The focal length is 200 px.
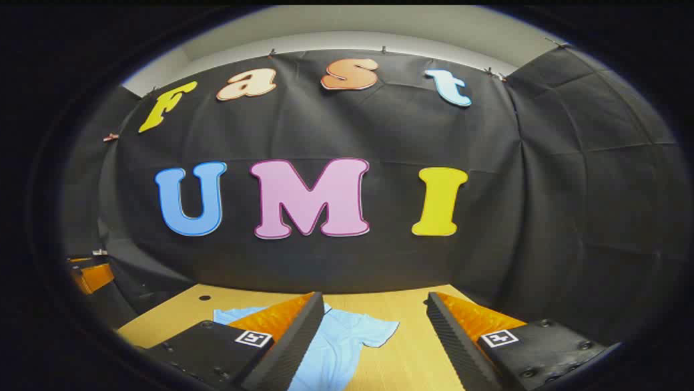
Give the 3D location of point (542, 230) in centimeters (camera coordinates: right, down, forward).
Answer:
(69.2, 10.8, 44.2)

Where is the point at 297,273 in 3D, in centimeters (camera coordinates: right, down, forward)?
(-18.7, 31.2, 66.7)

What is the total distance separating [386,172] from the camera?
0.625 meters

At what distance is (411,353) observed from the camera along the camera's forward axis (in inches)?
12.46

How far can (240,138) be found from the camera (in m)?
0.589

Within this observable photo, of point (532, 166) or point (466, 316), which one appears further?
point (532, 166)

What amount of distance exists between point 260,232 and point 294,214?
5.74 inches

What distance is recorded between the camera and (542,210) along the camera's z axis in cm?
45.3

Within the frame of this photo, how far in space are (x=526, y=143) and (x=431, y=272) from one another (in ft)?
2.432

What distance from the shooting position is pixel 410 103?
594 mm

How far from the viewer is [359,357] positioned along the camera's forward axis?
32.5 cm

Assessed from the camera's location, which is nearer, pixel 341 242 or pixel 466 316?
pixel 466 316

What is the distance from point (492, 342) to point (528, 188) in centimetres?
80.1

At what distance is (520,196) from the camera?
1.860ft

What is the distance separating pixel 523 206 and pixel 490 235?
0.671 feet

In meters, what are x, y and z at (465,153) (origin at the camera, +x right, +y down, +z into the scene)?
(0.418, -0.190, 0.627)

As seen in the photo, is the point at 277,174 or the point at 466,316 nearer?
the point at 466,316

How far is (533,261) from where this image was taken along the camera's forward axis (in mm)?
451

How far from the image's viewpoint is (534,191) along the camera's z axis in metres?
0.499

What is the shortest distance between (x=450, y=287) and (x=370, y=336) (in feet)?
1.549

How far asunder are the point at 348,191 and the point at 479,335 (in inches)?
22.89
